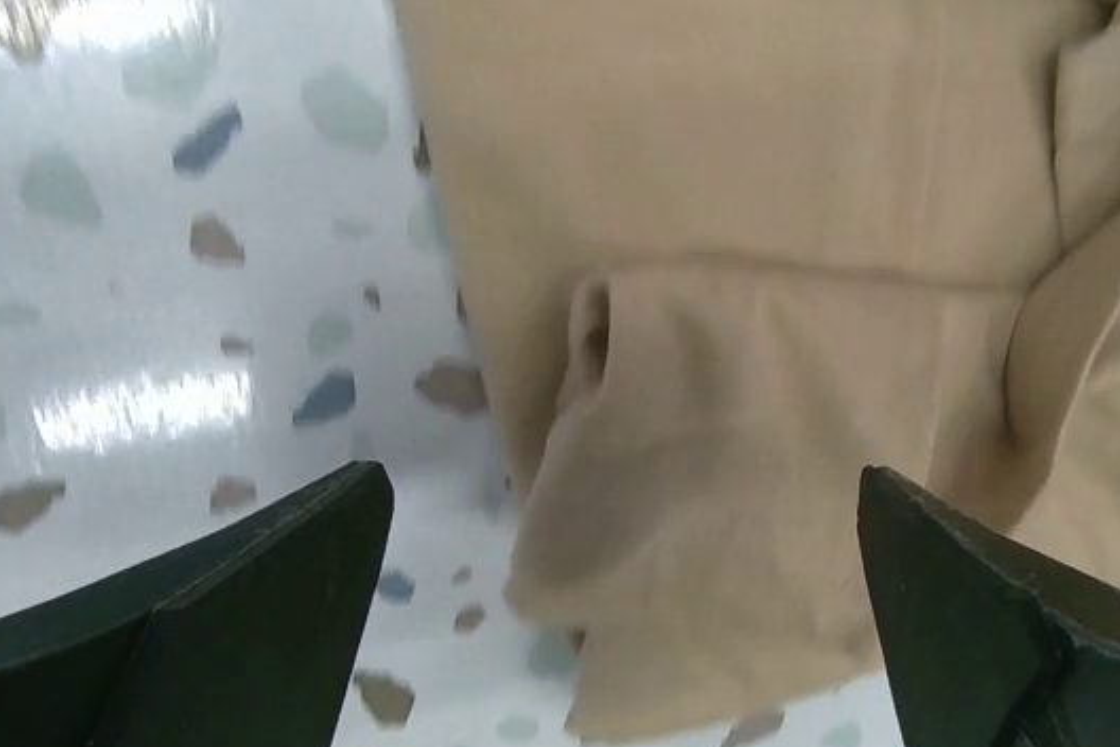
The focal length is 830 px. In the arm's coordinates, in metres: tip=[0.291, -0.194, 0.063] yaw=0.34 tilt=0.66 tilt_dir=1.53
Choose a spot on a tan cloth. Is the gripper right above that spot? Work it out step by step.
Tan cloth: at (788, 98)
Spot straight below the gripper: (599, 446)
Gap right in the image ≈ 0.049 m
Gap up in the image ≈ 0.070 m
Image right, in the arm's axes = (cos(yaw), sin(yaw)) = (cos(0.34), sin(0.34)) = (0.943, 0.333)
Image up, in the arm's axes = (-sin(yaw), cos(yaw)) = (-0.333, 0.943)
Move = gap right × image right + gap up × image up = 0.049 × (0.943, 0.333) + 0.070 × (-0.333, 0.943) = (0.023, 0.082) m
Target = tip + move = (0.291, -0.194) + (0.023, 0.082) = (0.314, -0.112) m
Length of the move = √(0.023² + 0.082²) = 0.085 m
Lined up (within 0.02 m)? 0.085 ≥ 0.02, so no
